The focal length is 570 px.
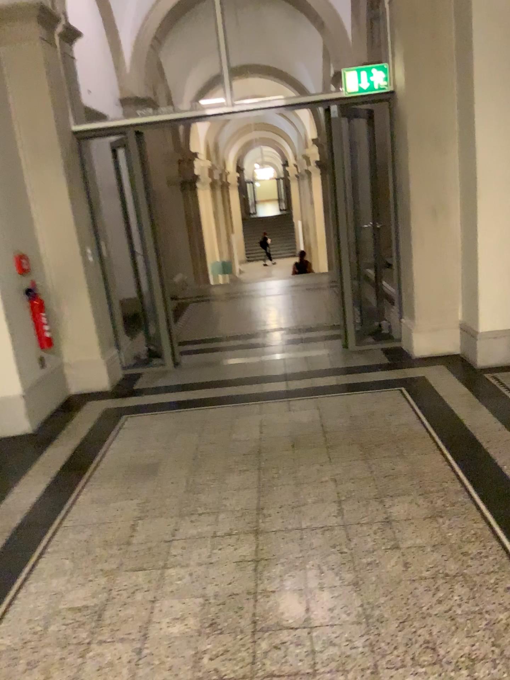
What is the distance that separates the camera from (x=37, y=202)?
176 inches

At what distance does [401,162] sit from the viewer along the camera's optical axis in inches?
180

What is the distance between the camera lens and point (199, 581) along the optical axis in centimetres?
231

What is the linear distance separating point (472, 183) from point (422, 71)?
0.95m

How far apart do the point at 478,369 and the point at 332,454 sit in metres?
1.67

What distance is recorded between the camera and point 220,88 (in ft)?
15.5

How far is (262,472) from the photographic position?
3.16 m

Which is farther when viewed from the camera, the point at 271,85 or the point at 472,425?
the point at 271,85

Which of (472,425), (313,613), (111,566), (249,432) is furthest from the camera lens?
(249,432)

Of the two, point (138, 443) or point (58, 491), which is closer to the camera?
point (58, 491)

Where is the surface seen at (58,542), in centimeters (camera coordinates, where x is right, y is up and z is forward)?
(-94, -100, 271)

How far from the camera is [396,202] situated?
4719 millimetres

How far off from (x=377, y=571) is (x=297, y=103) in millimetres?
3737

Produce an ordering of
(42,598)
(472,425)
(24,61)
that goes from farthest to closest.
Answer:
(24,61)
(472,425)
(42,598)

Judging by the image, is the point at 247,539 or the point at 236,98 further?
the point at 236,98

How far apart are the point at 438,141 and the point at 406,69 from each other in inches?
23.6

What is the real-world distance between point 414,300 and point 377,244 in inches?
24.9

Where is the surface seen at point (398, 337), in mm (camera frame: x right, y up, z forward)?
(1256, -42, 4914)

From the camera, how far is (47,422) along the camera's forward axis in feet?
14.4

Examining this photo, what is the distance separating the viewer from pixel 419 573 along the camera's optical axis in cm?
221

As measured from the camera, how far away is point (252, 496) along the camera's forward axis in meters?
2.92

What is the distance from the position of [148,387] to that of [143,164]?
6.36ft

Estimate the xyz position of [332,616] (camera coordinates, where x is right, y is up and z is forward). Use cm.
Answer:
(28, -102, 204)
